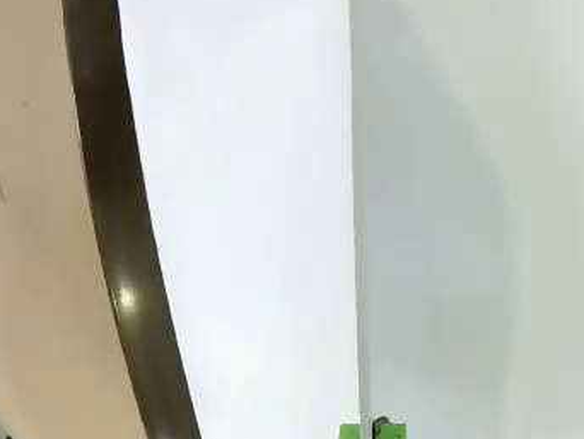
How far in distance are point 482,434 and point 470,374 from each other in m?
0.022

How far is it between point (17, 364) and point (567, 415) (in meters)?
0.520

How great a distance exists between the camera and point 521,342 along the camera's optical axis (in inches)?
6.35

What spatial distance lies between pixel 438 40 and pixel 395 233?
0.059 m

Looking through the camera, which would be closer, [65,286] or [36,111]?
[36,111]

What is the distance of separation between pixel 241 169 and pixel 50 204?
194 mm

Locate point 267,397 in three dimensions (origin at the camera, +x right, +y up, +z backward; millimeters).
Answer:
(-11, -75, -255)

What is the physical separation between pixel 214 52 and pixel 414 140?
0.276ft

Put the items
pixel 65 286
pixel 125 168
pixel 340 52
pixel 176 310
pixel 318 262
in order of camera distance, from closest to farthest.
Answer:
pixel 340 52, pixel 318 262, pixel 125 168, pixel 176 310, pixel 65 286

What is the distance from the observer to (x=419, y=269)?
0.178m

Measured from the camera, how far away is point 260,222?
220 mm

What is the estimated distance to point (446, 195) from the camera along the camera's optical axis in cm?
16.5

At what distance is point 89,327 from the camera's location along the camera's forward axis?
0.378m

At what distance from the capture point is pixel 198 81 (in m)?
0.220

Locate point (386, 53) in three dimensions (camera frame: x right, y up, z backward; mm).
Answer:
(25, 46, -163)

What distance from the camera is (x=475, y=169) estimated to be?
0.511 ft

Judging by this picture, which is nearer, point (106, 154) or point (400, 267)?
point (400, 267)

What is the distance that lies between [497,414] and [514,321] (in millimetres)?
34

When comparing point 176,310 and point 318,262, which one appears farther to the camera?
point 176,310

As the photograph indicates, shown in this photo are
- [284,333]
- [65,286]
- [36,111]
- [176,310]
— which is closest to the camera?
[284,333]

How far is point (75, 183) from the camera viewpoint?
1.067ft

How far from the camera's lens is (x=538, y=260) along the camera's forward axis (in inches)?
5.92

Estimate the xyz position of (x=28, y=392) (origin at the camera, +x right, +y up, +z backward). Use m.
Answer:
(-0.261, -0.161, -0.550)
